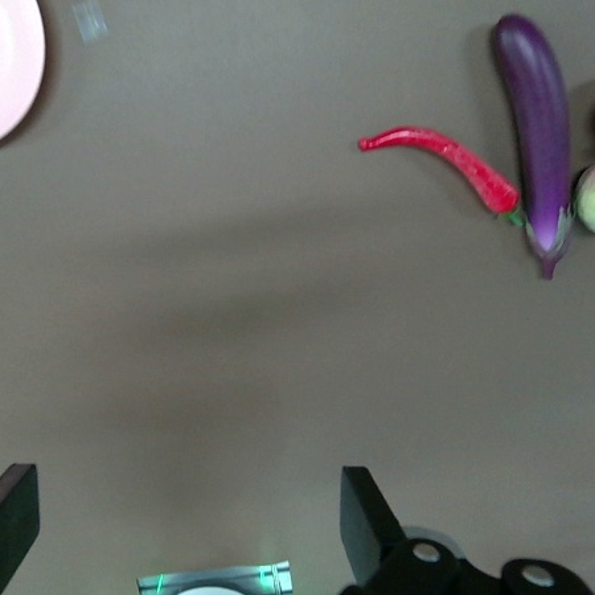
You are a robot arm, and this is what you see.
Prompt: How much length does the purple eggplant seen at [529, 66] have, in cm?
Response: 22.4 cm

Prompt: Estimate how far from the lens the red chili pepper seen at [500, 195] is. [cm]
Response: 47.4 cm

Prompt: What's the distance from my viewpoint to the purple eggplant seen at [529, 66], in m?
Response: 0.432 m

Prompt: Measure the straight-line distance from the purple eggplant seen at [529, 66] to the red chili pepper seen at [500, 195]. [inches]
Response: 4.3 in

